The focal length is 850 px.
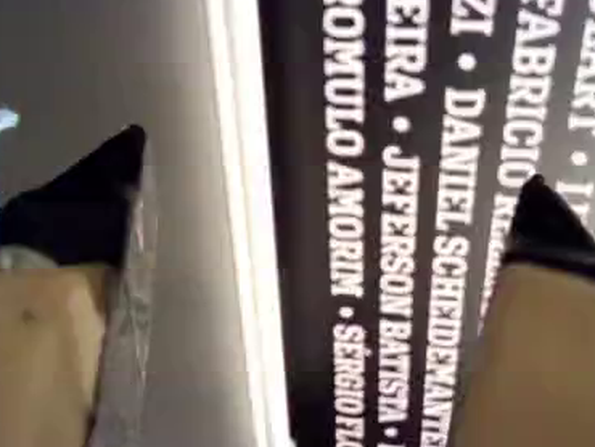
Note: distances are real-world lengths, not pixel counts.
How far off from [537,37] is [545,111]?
2.35 inches

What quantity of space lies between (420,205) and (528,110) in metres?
0.120

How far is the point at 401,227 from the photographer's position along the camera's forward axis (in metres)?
0.706

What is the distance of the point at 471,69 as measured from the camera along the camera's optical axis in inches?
23.69

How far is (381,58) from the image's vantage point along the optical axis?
1.992ft

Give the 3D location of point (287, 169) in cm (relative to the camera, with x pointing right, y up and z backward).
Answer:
(-0.8, 4.4, -68.5)

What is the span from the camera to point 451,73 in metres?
0.606

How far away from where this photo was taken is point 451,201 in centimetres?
68.1

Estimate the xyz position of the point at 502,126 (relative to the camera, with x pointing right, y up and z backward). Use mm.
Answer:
(152, 72, -627)

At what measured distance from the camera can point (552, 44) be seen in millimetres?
580

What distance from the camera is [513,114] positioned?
62.0cm

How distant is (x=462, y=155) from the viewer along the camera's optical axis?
2.134ft

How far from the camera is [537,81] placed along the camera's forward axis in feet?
1.966

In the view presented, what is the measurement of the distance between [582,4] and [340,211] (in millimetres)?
251

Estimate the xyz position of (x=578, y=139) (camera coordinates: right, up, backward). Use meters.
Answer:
(0.207, 0.062, -0.624)

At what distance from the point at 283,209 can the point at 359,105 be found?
0.124 meters
